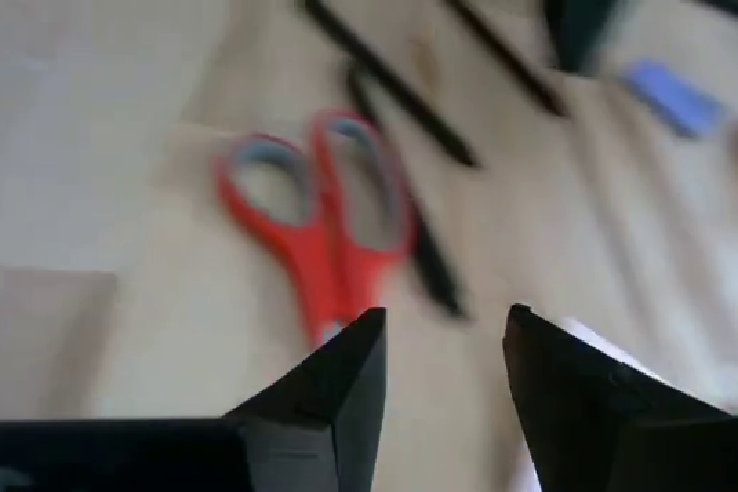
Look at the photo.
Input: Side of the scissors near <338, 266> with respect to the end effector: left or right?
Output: left
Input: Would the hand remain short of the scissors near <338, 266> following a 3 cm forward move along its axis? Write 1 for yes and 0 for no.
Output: 1
